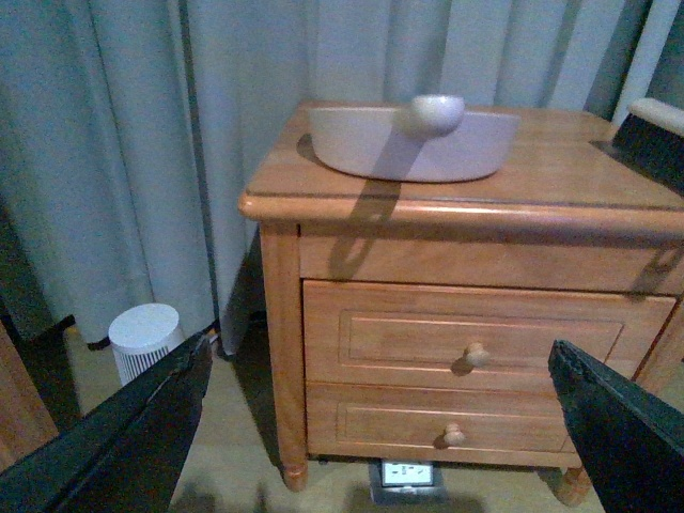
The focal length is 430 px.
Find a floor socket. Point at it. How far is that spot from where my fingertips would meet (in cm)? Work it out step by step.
Where the fingertips would meet: at (378, 352), depth ≈ 10.2 cm
Floor socket: at (405, 472), depth ≈ 63.7 cm
Forward = object depth - fingertip depth = 63.7 - 10.2 = 53.5 cm
Right of the fingertips ≈ 8.8 cm
Down from the fingertips ≈ 29.4 cm
Total distance = √(forward² + right² + down²) = √(53.5² + 8.8² + 29.4²) = 61.7 cm
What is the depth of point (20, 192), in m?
0.708
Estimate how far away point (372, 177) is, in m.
0.409
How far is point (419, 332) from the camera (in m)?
0.461
